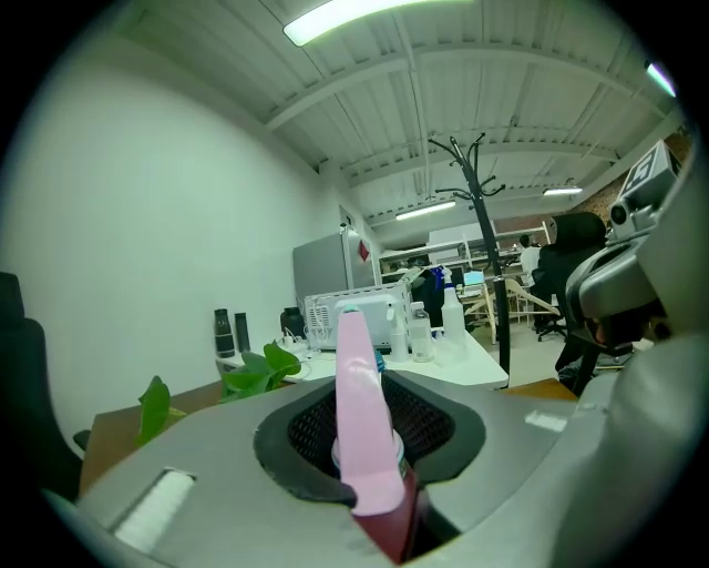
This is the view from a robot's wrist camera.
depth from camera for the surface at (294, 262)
137.8 cm
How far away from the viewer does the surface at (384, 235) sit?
409.9 cm
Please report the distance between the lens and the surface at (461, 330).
52.6 cm
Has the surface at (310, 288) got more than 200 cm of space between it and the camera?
no
